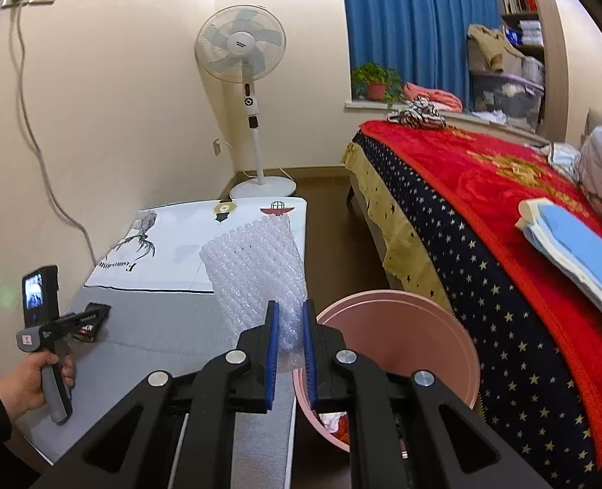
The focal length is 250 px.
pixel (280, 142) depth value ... 153.4 centimetres
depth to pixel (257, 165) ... 141.5 centimetres
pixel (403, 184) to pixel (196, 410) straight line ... 57.8 centimetres
